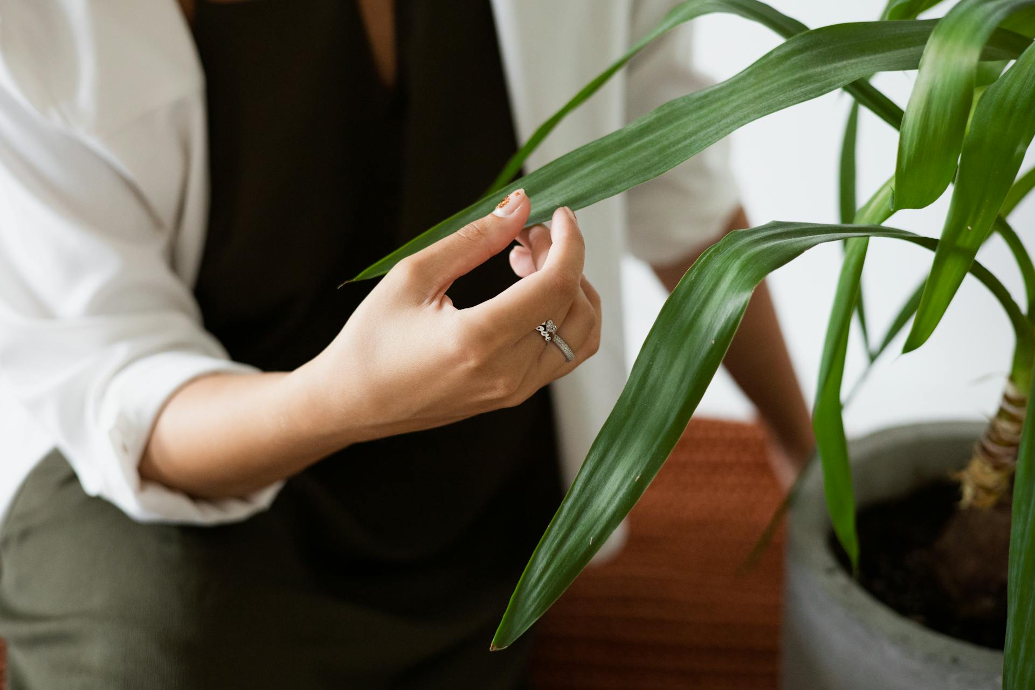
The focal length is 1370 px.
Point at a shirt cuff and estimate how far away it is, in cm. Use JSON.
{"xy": [132, 439], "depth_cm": 84.3}
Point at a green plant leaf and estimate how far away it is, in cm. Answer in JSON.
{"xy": [710, 119], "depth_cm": 62.1}
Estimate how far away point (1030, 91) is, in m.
0.579
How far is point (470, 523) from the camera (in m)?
1.025
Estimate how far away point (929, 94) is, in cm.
57.5
